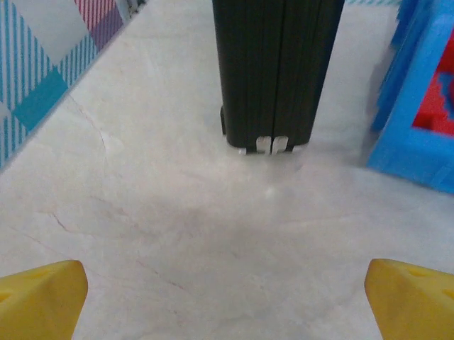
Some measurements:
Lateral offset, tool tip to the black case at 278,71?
1.2 inches right

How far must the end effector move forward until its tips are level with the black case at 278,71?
Approx. 3.8 inches

